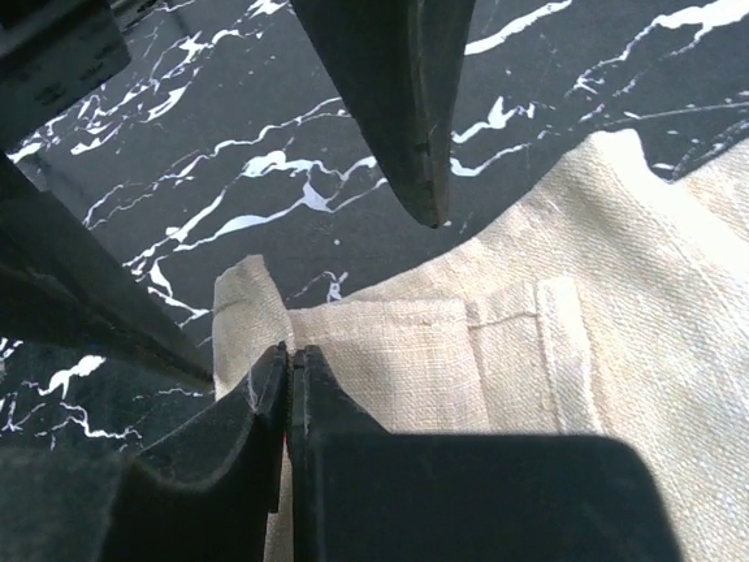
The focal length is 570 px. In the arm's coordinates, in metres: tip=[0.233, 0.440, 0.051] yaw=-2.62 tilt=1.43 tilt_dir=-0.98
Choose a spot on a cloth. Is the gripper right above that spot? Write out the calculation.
Cloth: pixel (636, 318)
Where the gripper would land: (332, 390)
Error right in the image ≈ 0.084 m
Error up in the image ≈ 0.004 m
Image right, in the arm's axes = (cos(yaw), sin(yaw)) = (cos(-2.62), sin(-2.62)) = (-0.867, -0.498)
Image up, in the arm's axes = (-sin(yaw), cos(yaw)) = (0.498, -0.867)
Move = error right * image right + error up * image up = 0.084 * (-0.867, -0.498) + 0.004 * (0.498, -0.867) = (-0.071, -0.045) m
New position = tip + move = (0.233, 0.440) + (-0.071, -0.045) = (0.162, 0.395) m
Length of the move = sqrt((-0.071)^2 + (-0.045)^2) = 0.084 m
Lined up (within 0.02 m)? 0.084 >= 0.02, so no
